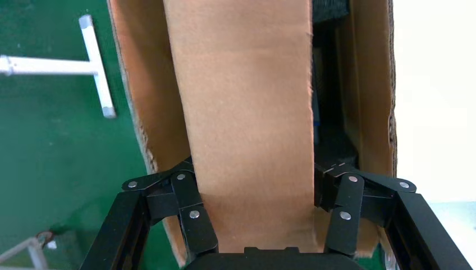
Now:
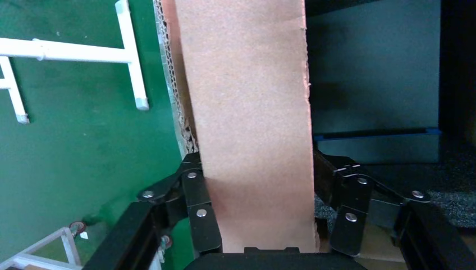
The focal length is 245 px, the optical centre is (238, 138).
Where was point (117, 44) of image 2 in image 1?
[81, 57]
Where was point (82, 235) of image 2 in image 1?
[50, 245]
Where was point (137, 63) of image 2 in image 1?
[103, 74]
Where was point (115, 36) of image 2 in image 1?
[79, 49]
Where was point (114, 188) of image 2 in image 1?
[82, 195]
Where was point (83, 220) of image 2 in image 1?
[51, 229]
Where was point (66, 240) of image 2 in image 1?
[33, 250]
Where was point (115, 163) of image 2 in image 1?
[83, 170]
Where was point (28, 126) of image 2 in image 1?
out of view
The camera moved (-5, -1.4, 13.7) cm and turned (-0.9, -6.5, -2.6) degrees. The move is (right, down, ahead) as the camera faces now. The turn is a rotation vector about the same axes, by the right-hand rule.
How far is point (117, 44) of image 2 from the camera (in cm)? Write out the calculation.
Match in image 1: (81, 57)
Lens distortion: small
Corrected for the turn = (81, 57) rotated by (0.9, 6.5, 2.6) degrees = (121, 52)
Parallax in y = 52 − 44 = 8 px, too small to triangulate
Estimated depth ≈ 115.2 cm
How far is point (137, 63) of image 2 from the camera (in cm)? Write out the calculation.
Match in image 1: (103, 74)
Lens distortion: small
Corrected for the turn = (103, 74) rotated by (0.9, 6.5, 2.6) degrees = (140, 68)
Parallax in y = 68 − 63 = 5 px, too small to triangulate
Estimated depth ≈ 113.6 cm
